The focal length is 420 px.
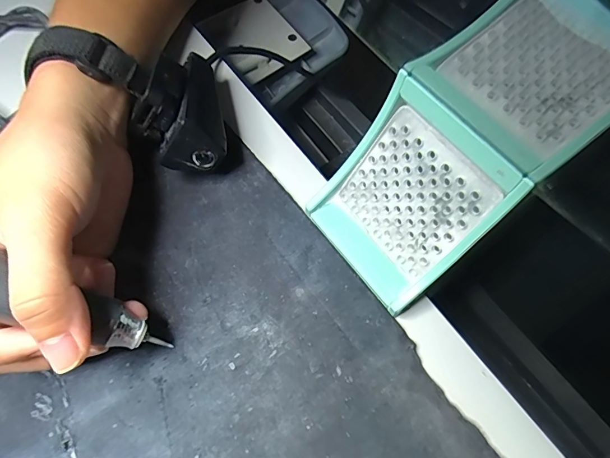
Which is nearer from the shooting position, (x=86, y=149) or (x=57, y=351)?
(x=57, y=351)

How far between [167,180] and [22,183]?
0.09 m

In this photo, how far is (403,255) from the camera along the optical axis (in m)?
0.21

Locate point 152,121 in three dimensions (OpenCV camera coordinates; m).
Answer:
(-0.080, -0.056, 0.222)

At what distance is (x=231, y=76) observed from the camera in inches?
11.34

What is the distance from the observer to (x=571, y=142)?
0.17 metres

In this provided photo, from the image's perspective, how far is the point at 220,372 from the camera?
0.21 meters

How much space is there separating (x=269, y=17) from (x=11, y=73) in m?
0.23

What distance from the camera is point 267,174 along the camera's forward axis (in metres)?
0.25

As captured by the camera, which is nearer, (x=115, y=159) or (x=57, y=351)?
(x=57, y=351)

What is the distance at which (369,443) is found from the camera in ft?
0.62

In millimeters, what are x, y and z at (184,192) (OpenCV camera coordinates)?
(-70, -21, 246)

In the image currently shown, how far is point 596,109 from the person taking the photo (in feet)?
0.58

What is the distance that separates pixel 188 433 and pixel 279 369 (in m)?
0.05

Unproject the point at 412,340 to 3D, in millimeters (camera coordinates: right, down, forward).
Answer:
(53, 55, 210)

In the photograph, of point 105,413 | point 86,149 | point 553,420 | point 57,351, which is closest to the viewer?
point 57,351

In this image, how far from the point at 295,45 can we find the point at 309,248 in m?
0.25

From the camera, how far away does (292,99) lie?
1.249 feet

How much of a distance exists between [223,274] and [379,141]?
0.11 meters

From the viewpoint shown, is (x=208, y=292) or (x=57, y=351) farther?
(x=208, y=292)

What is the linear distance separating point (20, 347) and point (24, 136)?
84 millimetres

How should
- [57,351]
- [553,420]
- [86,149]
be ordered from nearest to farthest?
[57,351]
[86,149]
[553,420]

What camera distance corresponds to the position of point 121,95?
22.0 centimetres
